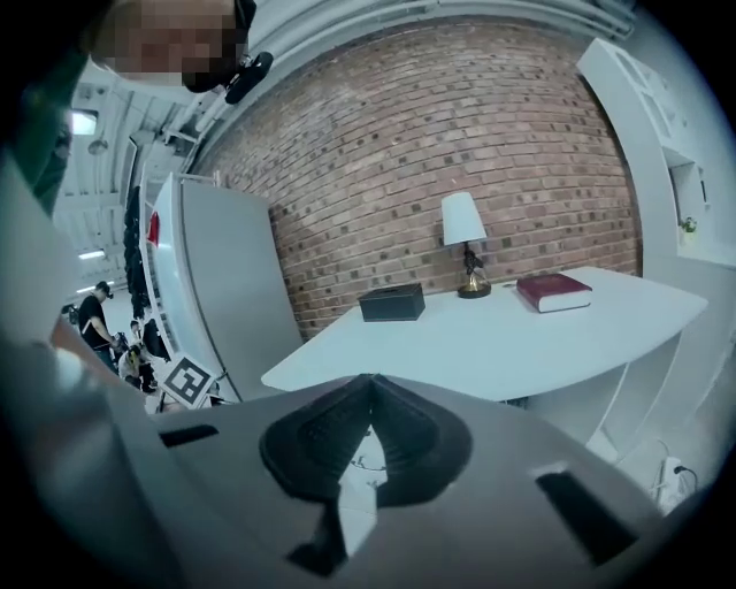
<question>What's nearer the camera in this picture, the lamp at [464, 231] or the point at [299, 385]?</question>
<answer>point at [299, 385]</answer>
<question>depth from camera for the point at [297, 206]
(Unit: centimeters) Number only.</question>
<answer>88.4</answer>
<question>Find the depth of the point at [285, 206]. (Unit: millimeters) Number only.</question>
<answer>908</answer>
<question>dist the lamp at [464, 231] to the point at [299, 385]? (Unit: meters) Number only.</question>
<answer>0.644</answer>
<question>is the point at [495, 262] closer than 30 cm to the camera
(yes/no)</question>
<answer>no</answer>
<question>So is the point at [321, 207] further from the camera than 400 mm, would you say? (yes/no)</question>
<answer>yes</answer>
